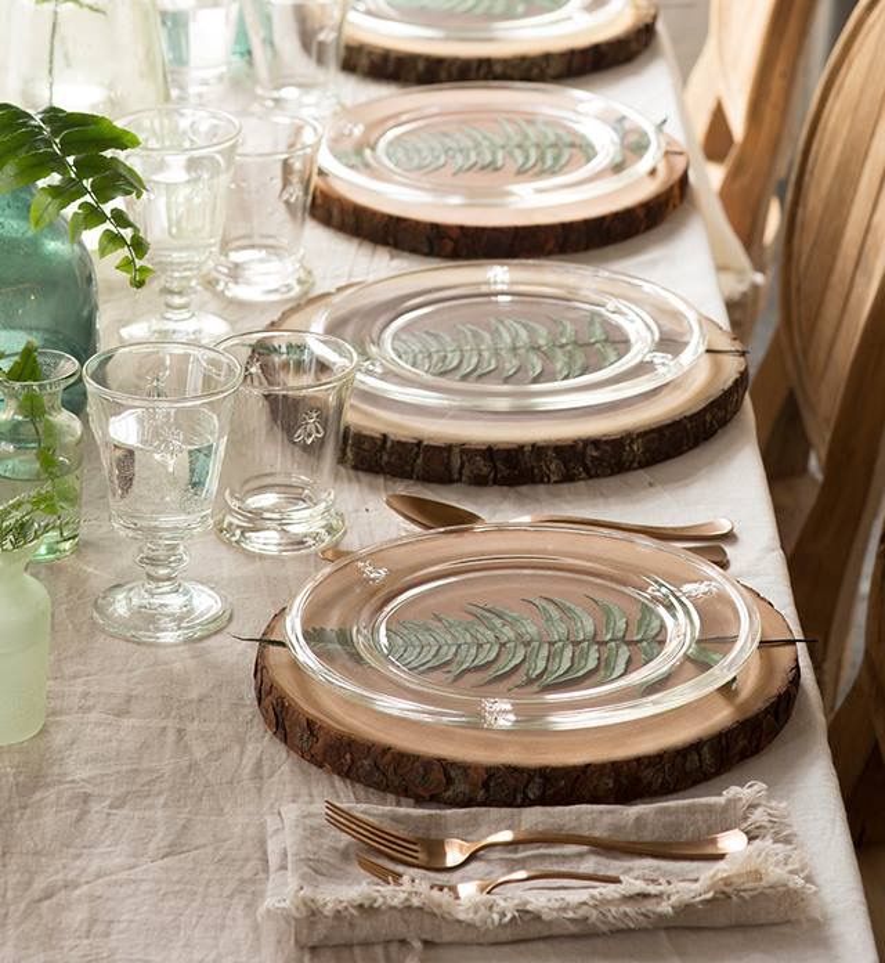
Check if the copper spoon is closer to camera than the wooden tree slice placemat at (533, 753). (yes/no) No
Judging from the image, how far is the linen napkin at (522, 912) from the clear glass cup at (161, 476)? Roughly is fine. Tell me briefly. Best guess: 0.3 meters.
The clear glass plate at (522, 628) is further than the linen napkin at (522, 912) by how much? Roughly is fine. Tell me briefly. Something like 0.2 meters.
